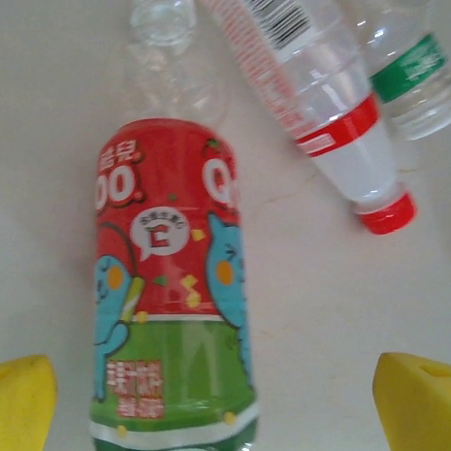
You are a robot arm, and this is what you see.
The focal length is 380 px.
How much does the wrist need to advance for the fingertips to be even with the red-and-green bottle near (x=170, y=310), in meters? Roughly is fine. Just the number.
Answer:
0.03
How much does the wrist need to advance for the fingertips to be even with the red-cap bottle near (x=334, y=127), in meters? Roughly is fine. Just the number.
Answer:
0.13
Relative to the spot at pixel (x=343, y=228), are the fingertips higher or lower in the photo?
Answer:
lower
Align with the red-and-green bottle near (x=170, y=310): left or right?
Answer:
left
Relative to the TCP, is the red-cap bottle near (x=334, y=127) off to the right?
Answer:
yes
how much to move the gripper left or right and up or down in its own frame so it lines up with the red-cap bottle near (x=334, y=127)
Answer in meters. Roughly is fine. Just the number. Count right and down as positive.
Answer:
(0.06, -0.04)
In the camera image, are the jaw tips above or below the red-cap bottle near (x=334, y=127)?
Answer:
below
